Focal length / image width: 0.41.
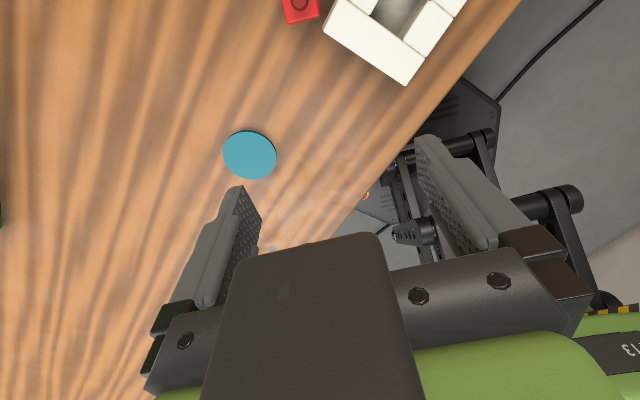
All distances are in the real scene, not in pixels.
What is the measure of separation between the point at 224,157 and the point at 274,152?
57 mm

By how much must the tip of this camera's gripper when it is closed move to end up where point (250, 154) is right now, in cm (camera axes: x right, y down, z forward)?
(-8.4, -4.1, 15.5)

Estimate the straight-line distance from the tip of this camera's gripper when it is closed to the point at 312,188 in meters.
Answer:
0.19

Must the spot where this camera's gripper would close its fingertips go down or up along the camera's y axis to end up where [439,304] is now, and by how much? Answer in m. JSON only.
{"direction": "down", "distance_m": 0.033}

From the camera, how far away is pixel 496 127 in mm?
848

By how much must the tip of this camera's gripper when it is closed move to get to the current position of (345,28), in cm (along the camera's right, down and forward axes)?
(1.5, -13.1, 7.0)

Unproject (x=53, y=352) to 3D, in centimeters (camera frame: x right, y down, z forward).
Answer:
(-52.5, 30.0, 54.7)

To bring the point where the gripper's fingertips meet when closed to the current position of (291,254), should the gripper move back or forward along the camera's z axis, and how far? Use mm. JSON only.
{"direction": "back", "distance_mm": 102}

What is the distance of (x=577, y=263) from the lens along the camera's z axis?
431 millimetres

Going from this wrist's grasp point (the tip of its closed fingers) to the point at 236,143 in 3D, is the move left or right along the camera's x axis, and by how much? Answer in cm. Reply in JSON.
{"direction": "left", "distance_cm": 9.7}

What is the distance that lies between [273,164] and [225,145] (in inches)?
2.20

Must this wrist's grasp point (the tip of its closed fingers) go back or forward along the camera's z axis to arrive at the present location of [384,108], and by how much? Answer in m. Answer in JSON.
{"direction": "forward", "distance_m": 0.137}

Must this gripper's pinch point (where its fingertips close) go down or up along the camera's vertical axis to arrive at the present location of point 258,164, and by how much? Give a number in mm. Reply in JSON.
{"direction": "up", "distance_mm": 31}

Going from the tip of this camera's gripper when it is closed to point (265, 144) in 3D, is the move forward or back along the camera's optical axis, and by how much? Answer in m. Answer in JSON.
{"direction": "forward", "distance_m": 0.148}

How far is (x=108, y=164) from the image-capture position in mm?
316

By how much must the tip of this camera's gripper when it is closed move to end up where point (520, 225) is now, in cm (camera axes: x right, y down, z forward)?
(5.4, 1.8, -7.5)

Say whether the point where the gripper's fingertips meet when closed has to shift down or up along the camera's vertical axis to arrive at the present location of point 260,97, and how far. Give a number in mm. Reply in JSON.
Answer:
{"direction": "up", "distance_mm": 94}

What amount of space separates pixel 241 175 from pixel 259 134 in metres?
0.06

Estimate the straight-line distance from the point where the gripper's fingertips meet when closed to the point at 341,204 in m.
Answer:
0.21

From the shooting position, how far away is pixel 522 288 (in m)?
0.06
